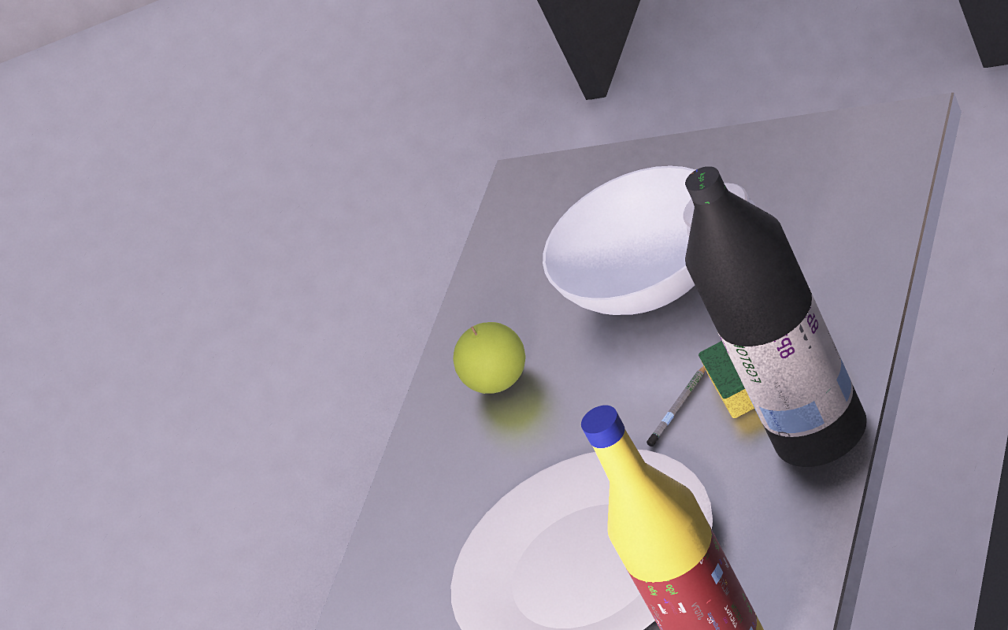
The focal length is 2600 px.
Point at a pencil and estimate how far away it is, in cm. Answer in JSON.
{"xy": [676, 407], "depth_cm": 244.7}
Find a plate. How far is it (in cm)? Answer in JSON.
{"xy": [555, 554], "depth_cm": 237.1}
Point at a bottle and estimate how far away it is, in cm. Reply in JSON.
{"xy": [770, 325], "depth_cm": 221.8}
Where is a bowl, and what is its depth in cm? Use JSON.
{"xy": [624, 244], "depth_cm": 265.2}
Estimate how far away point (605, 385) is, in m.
2.521
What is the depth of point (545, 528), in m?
2.402
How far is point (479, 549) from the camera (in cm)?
239.8
